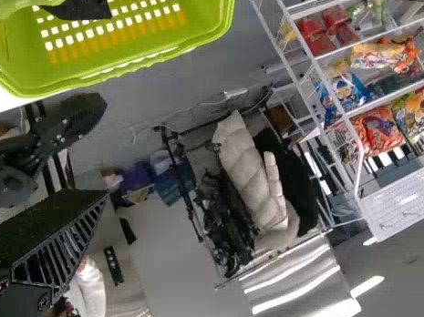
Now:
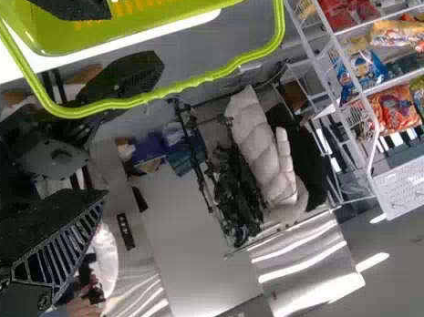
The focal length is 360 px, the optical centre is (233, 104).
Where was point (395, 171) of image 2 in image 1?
[383, 192]
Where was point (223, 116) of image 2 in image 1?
[211, 142]
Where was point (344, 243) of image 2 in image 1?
[337, 268]
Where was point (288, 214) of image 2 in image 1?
[280, 240]
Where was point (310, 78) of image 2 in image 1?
[296, 102]
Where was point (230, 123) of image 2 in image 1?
[218, 149]
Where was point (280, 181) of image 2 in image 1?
[270, 206]
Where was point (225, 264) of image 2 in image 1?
[217, 296]
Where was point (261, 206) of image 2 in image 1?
[252, 233]
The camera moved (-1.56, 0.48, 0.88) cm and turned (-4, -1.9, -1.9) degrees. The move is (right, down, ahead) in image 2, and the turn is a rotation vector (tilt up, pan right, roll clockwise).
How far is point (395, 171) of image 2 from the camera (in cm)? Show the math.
Same point in image 1: (383, 192)
Lens distortion: small
Corrected for the turn = (383, 192) rotated by (4, 1.9, 1.9) degrees = (392, 172)
Disparity in x = 392 - 395 = -3 px, too small to triangulate
Depth by eye ≈ 161.1 cm
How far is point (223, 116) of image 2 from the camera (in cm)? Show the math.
Same point in image 1: (211, 142)
Lens distortion: small
Corrected for the turn = (211, 142) rotated by (4, 1.9, 1.9) degrees = (222, 116)
Disparity in x = 222 - 223 = -1 px, too small to triangulate
Depth by eye ≈ 343.3 cm
